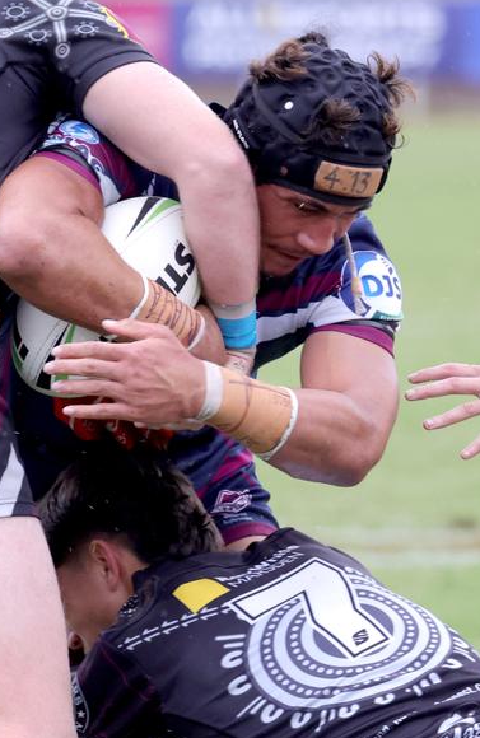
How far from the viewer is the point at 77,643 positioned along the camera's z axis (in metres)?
8.03

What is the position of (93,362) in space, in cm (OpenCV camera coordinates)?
(-25, -1, 672)

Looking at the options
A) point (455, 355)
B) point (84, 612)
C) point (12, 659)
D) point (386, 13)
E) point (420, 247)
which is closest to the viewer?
point (12, 659)

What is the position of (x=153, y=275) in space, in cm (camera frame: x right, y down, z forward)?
(-16, -17, 714)

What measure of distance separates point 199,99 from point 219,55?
134 ft

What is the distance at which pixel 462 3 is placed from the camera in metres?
48.1

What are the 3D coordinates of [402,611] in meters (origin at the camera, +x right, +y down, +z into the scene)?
(0.28, 0.42, 6.77)

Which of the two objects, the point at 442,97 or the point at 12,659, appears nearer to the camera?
the point at 12,659

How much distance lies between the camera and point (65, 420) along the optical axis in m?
7.68

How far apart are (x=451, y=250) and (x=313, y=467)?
78.3ft

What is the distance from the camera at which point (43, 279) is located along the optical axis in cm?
670

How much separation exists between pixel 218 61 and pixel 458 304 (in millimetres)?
21712

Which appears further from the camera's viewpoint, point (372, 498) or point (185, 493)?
point (372, 498)

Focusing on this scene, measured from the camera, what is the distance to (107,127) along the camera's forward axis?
6899 mm

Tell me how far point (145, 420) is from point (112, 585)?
0.57m

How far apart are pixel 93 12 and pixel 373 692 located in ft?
4.66

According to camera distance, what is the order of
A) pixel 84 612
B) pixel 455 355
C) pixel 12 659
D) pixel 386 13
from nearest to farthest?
pixel 12 659, pixel 84 612, pixel 455 355, pixel 386 13

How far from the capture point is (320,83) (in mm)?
7278

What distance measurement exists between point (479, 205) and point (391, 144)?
28192mm

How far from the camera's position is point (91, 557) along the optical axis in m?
7.34

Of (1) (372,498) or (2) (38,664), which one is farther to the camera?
(1) (372,498)

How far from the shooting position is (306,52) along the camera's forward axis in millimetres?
7424

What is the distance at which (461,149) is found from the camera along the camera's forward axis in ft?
143
